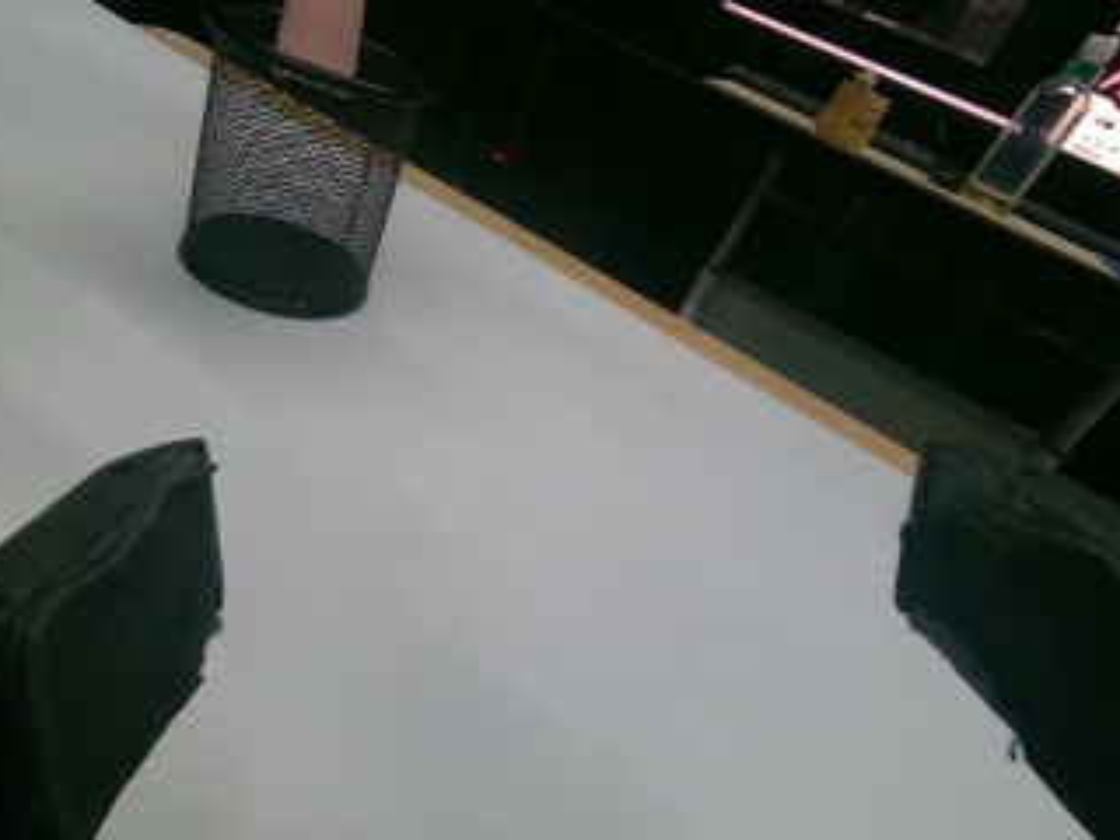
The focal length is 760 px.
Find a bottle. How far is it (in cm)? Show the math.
Location: (1041, 124)
Edges: (1020, 105), (1065, 138)
Apparent size = √((1065 - 1020)² + (138 - 105)²) = 56 px
Actual size ≈ 7.8 cm
Depth = focal length · actual size / apparent size = 760 · 7.8 / 56 = 105.9 cm
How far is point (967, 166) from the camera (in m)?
1.399
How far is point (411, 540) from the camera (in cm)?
23.4
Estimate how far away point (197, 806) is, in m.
0.151
